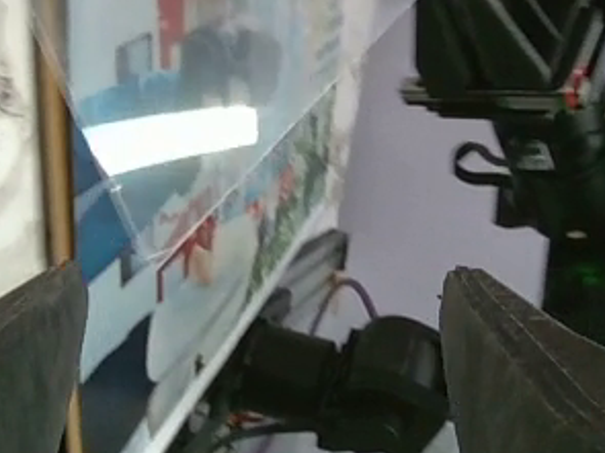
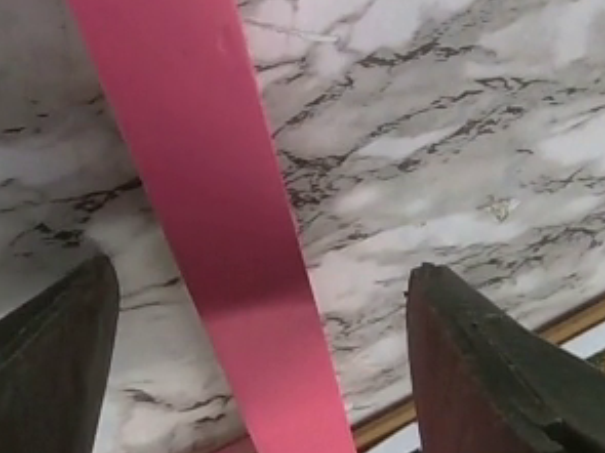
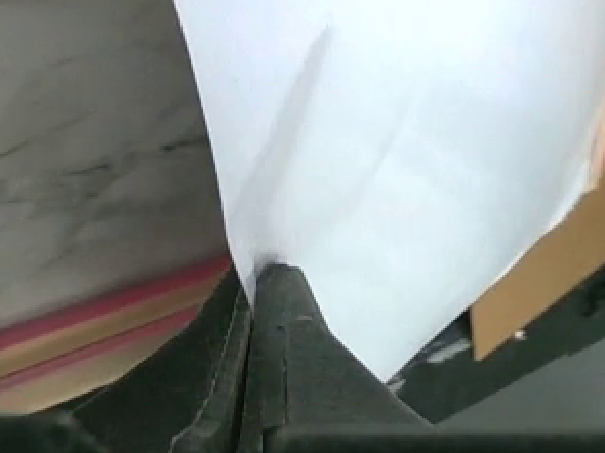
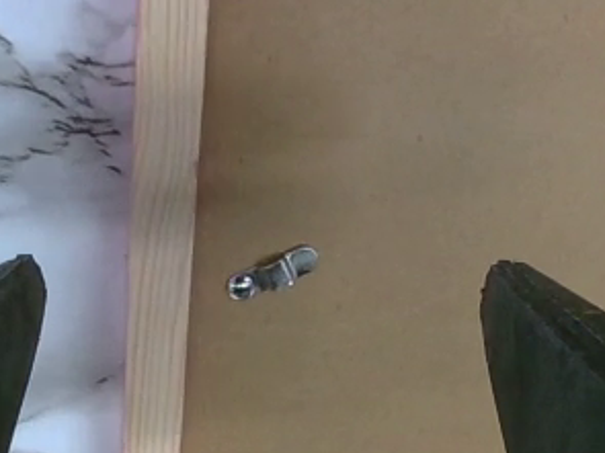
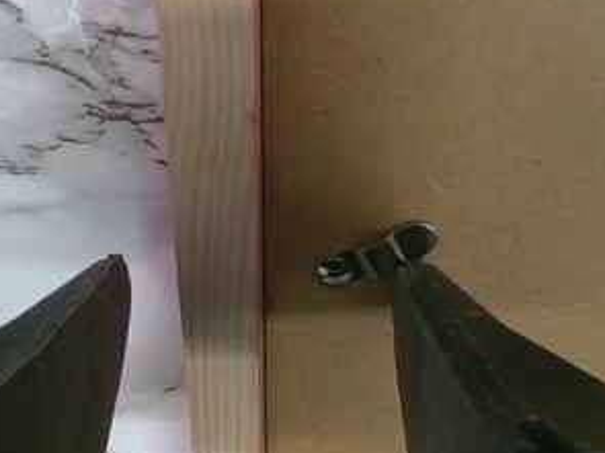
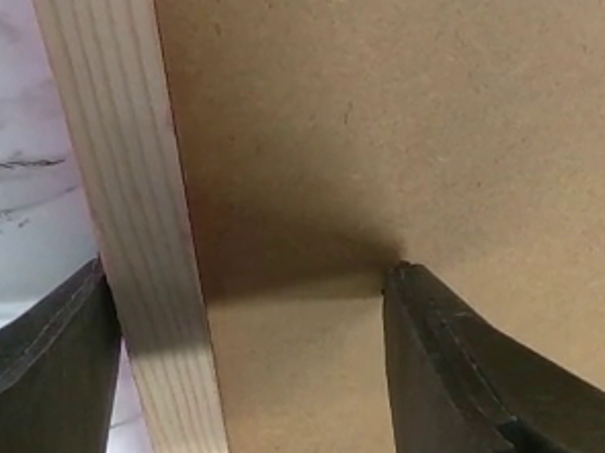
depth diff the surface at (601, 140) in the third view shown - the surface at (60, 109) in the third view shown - 17 cm
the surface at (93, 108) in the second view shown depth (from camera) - 13 cm
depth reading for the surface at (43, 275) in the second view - 15 cm
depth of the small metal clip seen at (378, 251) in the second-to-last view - 15 cm
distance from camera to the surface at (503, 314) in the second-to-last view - 16 cm
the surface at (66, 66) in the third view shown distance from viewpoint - 23 cm
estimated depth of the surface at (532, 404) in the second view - 8 cm
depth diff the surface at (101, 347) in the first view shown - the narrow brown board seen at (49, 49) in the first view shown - 9 cm
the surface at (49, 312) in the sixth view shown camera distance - 11 cm
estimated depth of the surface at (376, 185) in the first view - 83 cm
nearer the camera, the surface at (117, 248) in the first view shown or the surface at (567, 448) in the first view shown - the surface at (567, 448) in the first view shown
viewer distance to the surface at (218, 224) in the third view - 30 cm
